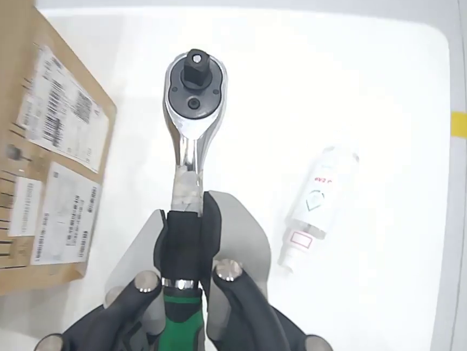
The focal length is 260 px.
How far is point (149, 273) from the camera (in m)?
0.087
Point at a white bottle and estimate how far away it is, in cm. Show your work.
Location: (331, 176)
Edge pixels: (286, 268), (345, 149)
Size in the image = sqrt((345 - 286)^2 + (268 - 149)^2) = 133 px
Actual size ≈ 14.9 cm
Distance from the camera = focal length * actual size / size in the image = 260 * 14.9 / 133 = 29.1 cm
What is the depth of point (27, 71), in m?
0.206
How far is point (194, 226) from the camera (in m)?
0.119
